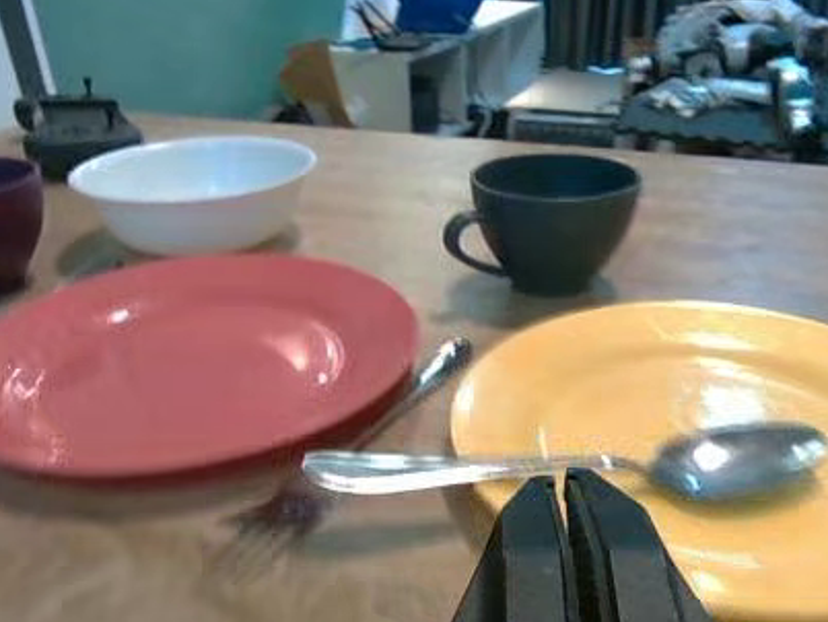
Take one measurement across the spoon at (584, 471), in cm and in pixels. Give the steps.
True size ≈ 18.1 cm
Edges: (325, 488), (825, 456)
Size in the image = √((825 − 325)² + (488 − 456)²) = 501 px
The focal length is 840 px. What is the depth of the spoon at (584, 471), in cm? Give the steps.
Depth = focal length × true size / size in the image = 840 × 18.1 / 501 = 30.3 cm
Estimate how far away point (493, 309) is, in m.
0.47
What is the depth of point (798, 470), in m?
0.30
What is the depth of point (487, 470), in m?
0.29
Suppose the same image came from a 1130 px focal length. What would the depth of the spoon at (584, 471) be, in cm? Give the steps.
Depth = focal length × true size / size in the image = 1130 × 18.1 / 501 = 40.8 cm
